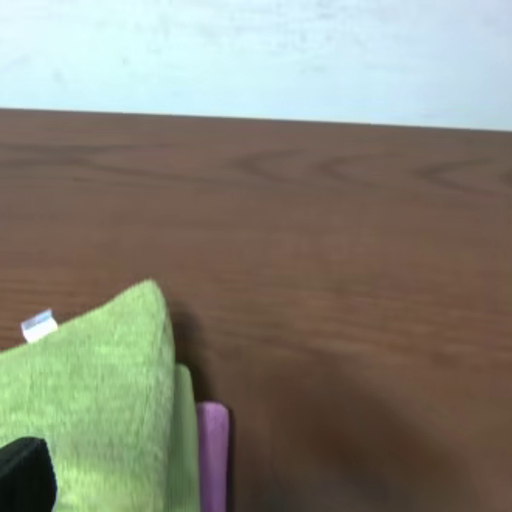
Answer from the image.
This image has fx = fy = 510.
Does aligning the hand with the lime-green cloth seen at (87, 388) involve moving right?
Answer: Nope.
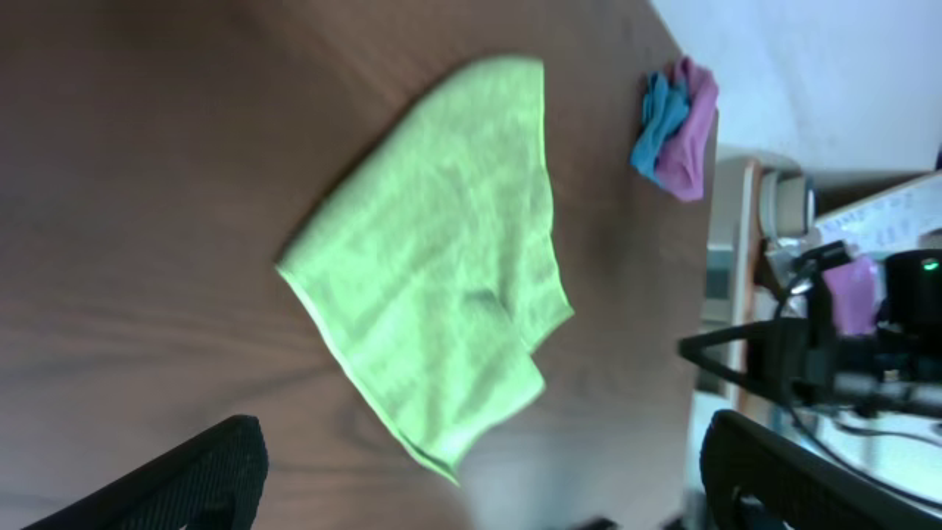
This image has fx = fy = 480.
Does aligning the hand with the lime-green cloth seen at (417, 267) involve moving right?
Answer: Nope.
